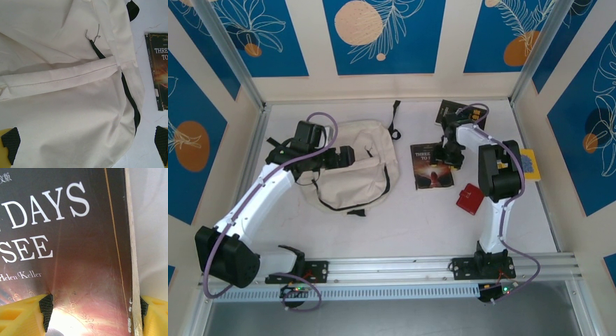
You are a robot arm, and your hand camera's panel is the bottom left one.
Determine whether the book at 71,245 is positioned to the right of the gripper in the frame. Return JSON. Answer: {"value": false}
